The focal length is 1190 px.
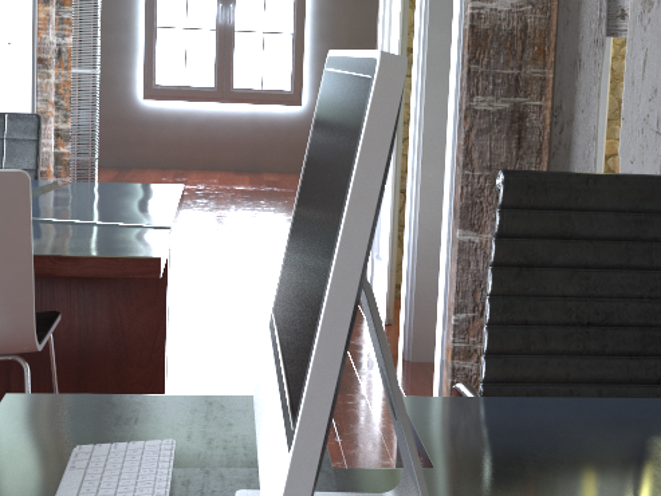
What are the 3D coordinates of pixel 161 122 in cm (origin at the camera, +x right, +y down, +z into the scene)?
(-169, -126, 1198)

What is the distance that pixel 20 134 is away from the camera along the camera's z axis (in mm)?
4889

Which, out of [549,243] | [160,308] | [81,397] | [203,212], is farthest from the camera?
[203,212]

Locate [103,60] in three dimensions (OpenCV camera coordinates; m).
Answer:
(-2.24, -1.86, 11.84)

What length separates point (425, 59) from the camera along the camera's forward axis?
4610mm

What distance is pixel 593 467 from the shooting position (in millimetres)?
1430

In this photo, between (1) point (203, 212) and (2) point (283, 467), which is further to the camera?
(1) point (203, 212)

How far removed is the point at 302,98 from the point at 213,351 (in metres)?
7.35

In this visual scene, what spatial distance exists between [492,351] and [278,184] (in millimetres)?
9028

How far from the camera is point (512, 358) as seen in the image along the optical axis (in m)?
2.07

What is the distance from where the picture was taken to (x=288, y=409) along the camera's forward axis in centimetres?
102

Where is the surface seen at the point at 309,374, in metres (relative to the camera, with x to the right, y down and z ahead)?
(-0.02, 0.10, 0.93)

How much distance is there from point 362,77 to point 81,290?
2787 millimetres

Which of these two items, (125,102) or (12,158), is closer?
(12,158)

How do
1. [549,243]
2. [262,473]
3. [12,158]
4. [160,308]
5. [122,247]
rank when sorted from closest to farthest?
[262,473] < [549,243] < [122,247] < [160,308] < [12,158]

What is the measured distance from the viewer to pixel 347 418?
13.2 ft

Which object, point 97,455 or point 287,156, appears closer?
point 97,455

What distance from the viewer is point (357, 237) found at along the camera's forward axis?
3.01 ft

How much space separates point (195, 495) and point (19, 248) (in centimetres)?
164

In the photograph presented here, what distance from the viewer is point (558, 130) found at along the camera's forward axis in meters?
2.42

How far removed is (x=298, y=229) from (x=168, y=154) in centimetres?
1091

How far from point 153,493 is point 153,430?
0.82 feet

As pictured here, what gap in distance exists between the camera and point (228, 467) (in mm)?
1391
